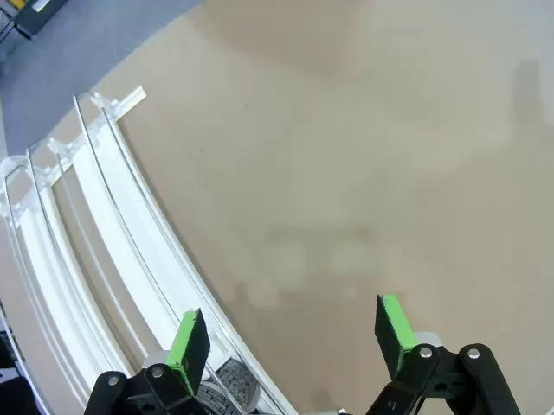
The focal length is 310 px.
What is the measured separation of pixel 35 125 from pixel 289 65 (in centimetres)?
133.6

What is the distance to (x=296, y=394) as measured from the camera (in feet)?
0.75

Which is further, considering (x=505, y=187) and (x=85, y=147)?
(x=85, y=147)

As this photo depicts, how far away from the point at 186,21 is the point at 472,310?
40.6 cm

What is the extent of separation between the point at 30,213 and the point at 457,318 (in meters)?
0.45

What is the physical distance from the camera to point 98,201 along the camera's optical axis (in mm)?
271

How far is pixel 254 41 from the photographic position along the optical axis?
0.27 meters

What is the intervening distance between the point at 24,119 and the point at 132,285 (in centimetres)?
141.2

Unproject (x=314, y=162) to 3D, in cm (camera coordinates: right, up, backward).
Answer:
(2.6, 5.0, -25.1)

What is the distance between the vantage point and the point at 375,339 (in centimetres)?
22.7

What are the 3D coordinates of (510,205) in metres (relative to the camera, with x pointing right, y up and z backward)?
(0.198, 0.016, -0.224)

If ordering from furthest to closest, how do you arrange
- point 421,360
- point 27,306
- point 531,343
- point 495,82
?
point 27,306, point 495,82, point 531,343, point 421,360

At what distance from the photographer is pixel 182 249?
0.831 ft

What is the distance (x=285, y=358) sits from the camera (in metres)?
0.23

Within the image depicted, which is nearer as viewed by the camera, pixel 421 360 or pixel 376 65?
pixel 421 360

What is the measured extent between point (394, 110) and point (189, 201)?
0.19m

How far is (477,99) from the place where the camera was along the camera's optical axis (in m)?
0.24

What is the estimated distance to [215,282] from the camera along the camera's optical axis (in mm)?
249

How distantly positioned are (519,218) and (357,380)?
0.20 m

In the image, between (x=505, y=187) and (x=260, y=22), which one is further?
(x=260, y=22)

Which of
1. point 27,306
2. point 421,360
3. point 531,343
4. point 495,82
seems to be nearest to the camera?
point 421,360

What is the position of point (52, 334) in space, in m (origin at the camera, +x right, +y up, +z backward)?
(-0.256, -0.123, -0.266)

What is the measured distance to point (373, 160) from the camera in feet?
0.80
